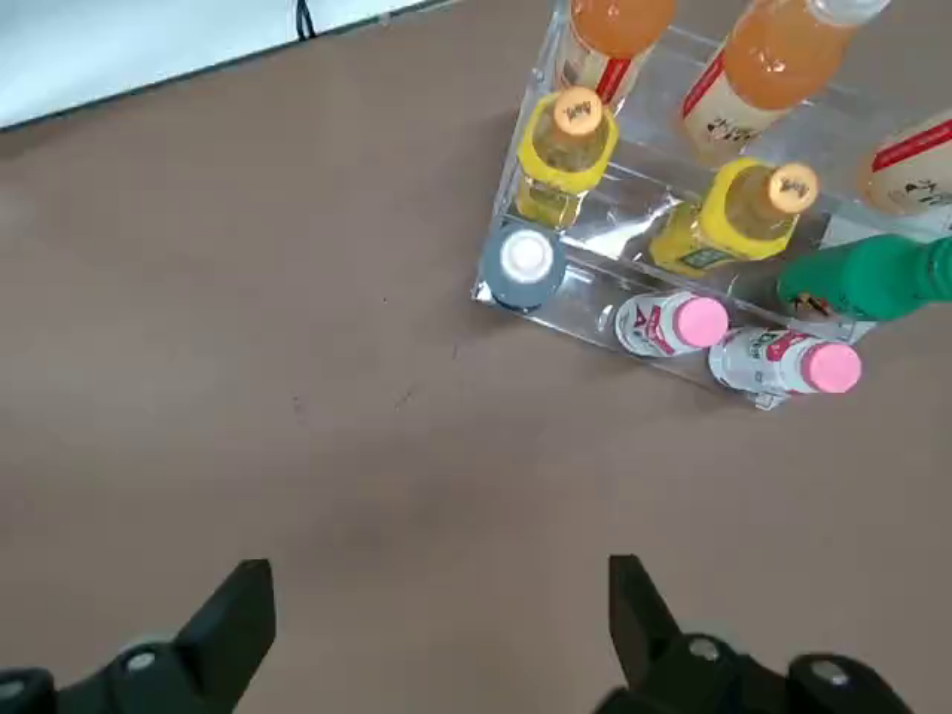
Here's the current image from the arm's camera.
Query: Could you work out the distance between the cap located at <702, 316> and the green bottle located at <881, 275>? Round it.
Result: approximately 5 in
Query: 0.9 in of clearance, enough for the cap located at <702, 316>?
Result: no
